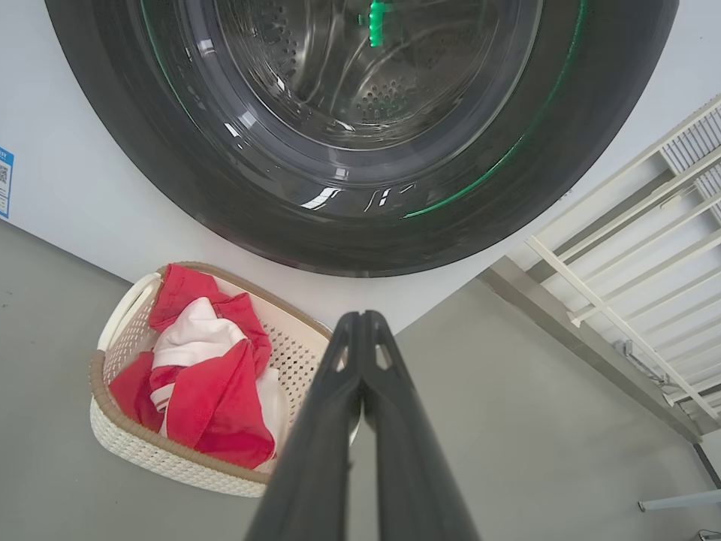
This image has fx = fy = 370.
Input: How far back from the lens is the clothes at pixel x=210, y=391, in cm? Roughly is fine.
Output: 42
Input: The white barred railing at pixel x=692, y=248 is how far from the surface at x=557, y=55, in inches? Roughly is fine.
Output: 62
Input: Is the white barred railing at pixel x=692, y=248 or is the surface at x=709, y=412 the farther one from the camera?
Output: surface at x=709, y=412
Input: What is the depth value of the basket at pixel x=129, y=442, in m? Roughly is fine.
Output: 0.38
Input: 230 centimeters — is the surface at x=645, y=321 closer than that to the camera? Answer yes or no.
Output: yes
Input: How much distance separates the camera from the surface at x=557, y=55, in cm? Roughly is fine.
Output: 33
